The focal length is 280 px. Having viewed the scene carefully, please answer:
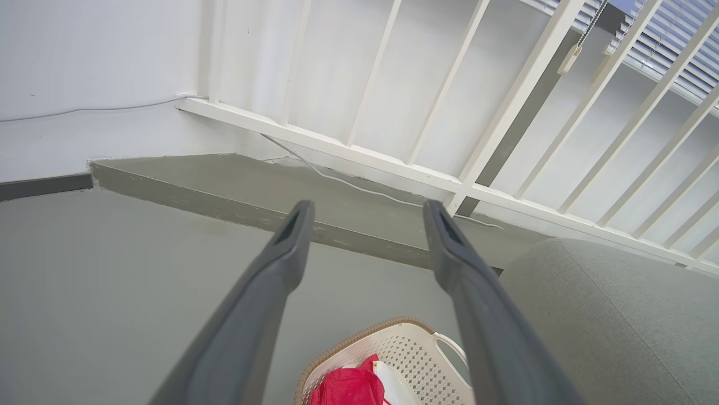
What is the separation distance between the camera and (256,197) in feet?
2.521

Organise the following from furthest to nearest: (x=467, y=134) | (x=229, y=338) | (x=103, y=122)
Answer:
(x=467, y=134) → (x=103, y=122) → (x=229, y=338)

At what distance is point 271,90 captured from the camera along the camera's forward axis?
876mm

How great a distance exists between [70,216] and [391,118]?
938 millimetres

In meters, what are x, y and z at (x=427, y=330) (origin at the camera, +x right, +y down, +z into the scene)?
(0.128, 0.254, 0.506)

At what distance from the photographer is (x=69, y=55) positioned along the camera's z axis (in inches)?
20.36

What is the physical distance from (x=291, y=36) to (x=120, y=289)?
76.5cm

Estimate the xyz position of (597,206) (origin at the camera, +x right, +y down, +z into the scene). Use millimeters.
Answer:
(928, 52, 1036)

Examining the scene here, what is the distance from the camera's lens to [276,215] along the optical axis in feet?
2.456

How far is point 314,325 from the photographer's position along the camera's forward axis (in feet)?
1.945

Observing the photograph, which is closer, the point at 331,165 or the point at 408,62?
the point at 408,62

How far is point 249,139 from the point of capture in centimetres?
91.8

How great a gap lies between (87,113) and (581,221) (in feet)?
4.842

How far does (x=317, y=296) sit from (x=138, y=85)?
655mm

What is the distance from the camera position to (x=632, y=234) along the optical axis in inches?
39.43

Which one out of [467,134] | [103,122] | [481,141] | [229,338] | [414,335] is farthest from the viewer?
[467,134]

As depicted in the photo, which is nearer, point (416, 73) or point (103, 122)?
point (103, 122)

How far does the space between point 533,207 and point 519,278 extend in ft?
1.212

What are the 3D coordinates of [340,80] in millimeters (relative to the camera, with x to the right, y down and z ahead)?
(-62, -381, 928)

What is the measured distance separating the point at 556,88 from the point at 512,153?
251 mm

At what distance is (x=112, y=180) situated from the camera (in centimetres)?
68.8

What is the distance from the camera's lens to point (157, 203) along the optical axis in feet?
2.370

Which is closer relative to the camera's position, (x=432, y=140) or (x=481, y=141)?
(x=481, y=141)
